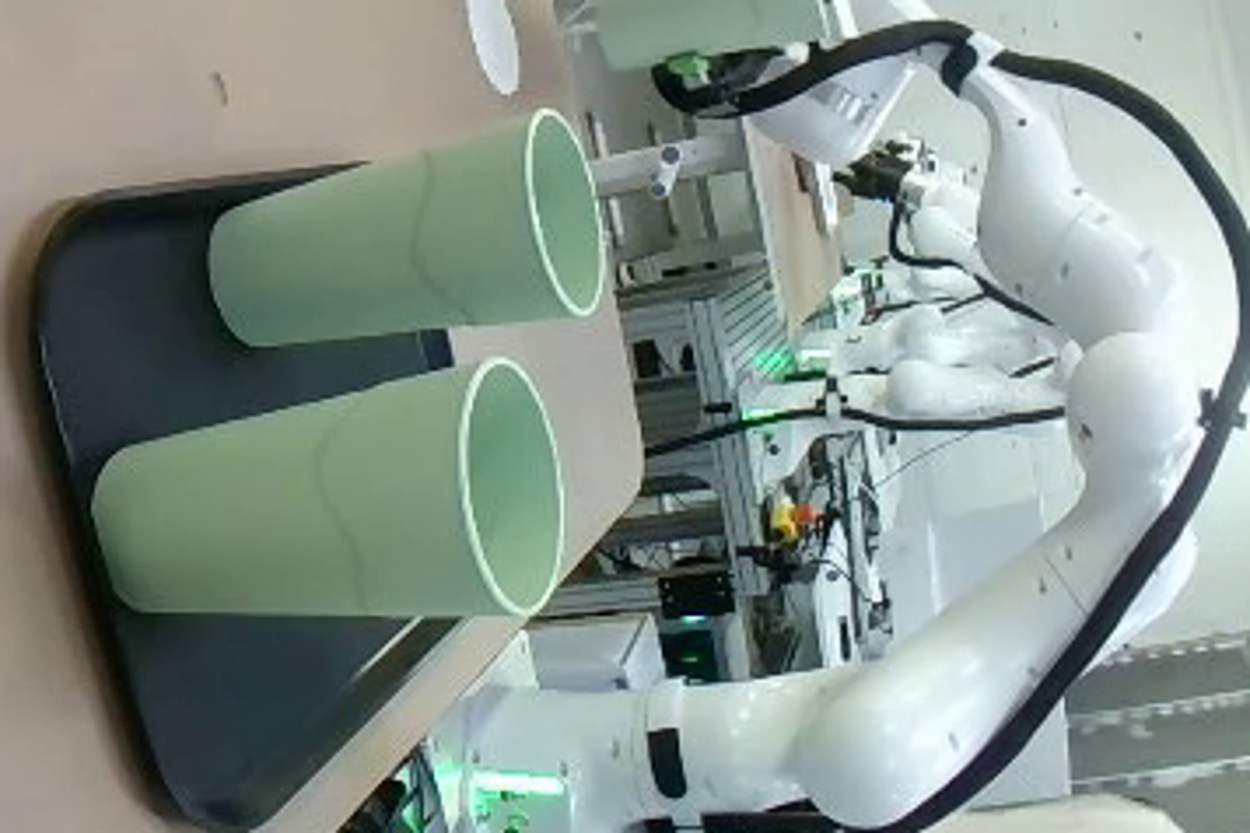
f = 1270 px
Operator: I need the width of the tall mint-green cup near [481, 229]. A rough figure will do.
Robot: 7 cm
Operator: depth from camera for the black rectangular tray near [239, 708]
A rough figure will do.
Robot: 53 cm
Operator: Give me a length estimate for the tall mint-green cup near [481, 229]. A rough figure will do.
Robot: 17 cm
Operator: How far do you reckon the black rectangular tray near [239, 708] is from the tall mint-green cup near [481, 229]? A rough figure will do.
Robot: 23 cm
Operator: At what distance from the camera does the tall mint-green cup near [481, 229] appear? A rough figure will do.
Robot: 49 cm
